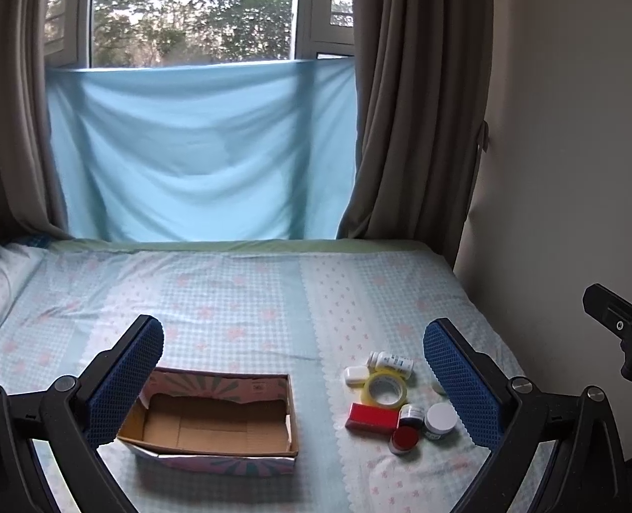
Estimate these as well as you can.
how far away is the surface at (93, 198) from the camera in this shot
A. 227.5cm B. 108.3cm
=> B. 108.3cm
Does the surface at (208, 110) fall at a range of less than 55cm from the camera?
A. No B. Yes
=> A. No
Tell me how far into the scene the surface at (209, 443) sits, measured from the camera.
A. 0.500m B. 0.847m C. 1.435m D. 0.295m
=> A. 0.500m
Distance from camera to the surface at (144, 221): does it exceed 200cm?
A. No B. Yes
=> A. No
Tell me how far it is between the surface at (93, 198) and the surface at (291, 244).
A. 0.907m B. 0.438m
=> A. 0.907m
